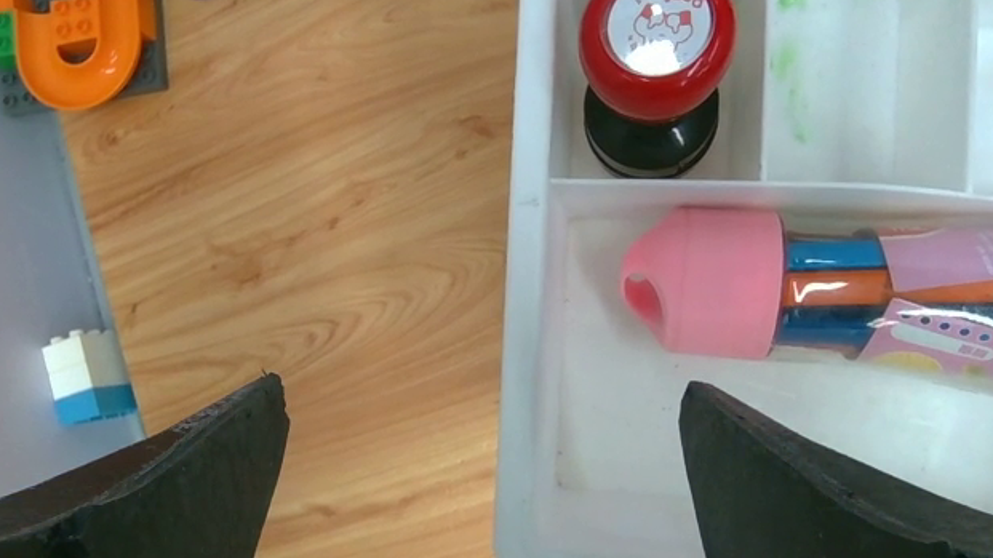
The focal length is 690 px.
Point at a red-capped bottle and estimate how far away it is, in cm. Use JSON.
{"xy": [658, 24], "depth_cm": 15.1}
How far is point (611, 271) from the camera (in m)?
0.224
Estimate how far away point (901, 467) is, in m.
0.209
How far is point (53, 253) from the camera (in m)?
0.510
